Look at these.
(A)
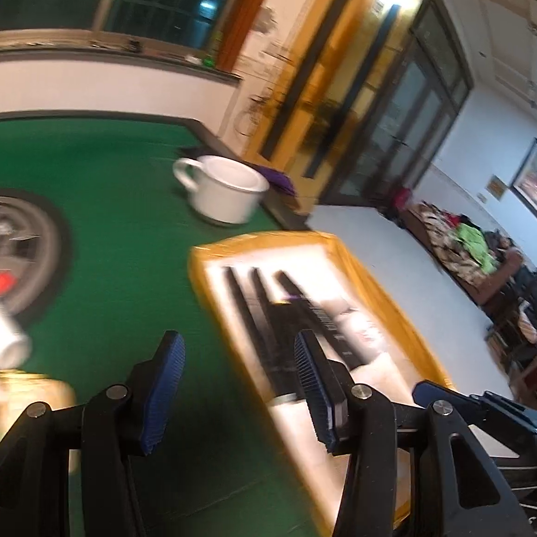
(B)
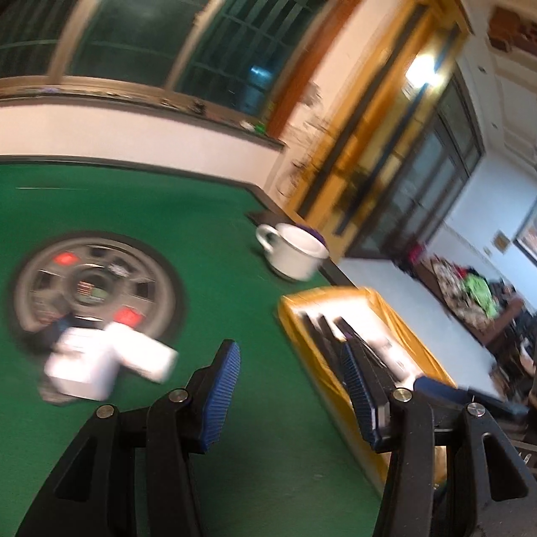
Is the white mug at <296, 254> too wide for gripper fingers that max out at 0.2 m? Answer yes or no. No.
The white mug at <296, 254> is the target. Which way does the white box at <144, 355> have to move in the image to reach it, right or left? Right.
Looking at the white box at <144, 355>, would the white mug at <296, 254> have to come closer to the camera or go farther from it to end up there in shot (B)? Closer.
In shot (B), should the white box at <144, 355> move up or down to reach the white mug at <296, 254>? Up.
